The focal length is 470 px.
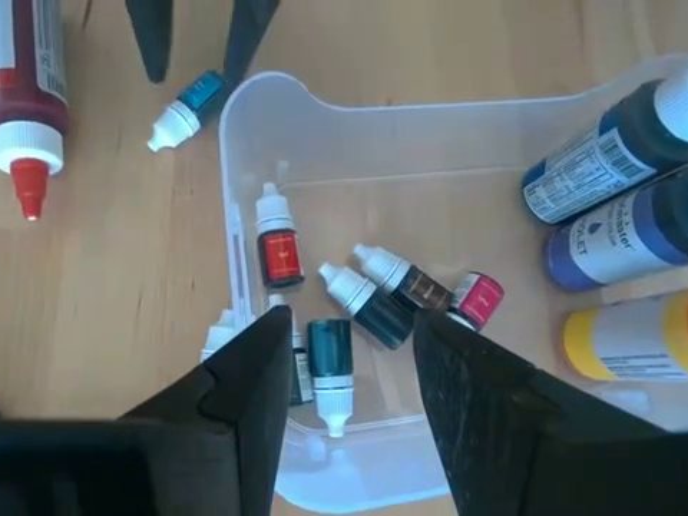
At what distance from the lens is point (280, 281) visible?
20.0cm

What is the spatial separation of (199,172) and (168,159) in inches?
0.67

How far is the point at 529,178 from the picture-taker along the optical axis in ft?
0.796

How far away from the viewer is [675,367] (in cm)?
18.0

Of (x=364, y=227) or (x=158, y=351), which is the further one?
(x=364, y=227)

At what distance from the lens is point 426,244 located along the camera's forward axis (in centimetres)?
23.7

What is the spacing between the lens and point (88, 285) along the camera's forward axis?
0.201 m

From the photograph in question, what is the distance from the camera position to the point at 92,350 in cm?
19.5

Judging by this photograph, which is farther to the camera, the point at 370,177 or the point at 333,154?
the point at 370,177

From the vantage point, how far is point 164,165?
8.76 inches

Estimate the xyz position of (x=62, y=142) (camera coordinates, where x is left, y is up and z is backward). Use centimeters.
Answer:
(12.8, 5.3, -20.1)

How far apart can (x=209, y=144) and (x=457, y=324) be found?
6.94 inches

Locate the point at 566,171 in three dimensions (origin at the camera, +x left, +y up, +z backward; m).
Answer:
(-0.100, 0.039, -0.216)

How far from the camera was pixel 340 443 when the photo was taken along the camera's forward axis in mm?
202

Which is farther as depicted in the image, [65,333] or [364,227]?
[364,227]

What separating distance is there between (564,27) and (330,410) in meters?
0.263

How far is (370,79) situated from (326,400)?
17.1 centimetres

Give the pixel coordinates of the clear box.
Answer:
[244, 129]
